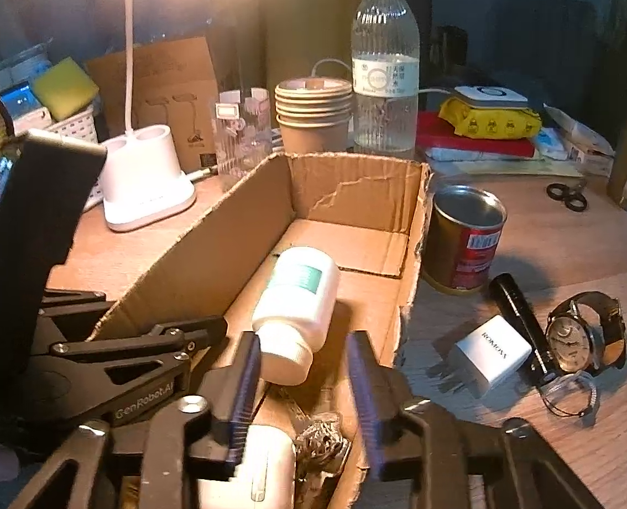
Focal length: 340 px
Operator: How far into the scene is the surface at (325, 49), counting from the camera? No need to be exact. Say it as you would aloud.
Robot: Forty centimetres
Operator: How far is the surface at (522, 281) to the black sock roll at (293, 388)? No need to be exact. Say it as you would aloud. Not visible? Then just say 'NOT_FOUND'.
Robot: NOT_FOUND
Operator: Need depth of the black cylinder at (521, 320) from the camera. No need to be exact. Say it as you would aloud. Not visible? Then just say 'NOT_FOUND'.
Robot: Nineteen centimetres
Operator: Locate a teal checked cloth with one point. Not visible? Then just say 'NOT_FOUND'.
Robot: NOT_FOUND
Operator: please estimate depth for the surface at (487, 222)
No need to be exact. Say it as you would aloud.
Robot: Twenty-one centimetres
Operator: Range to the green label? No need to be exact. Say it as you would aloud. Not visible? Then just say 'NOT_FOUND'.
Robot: Twenty centimetres
